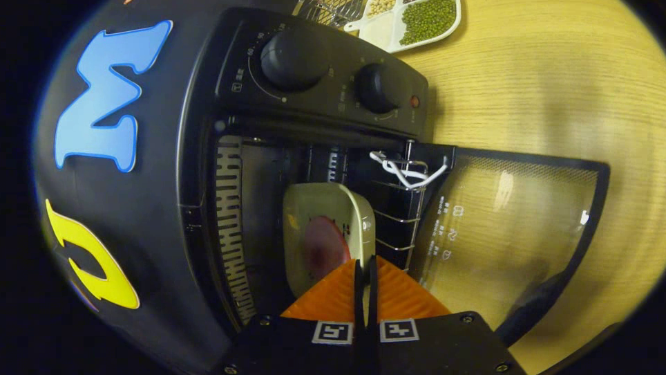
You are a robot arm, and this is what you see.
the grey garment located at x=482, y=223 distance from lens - Can't see any grey garment
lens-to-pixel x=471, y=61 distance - 138 mm
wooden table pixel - x=539, y=88
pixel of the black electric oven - x=325, y=81
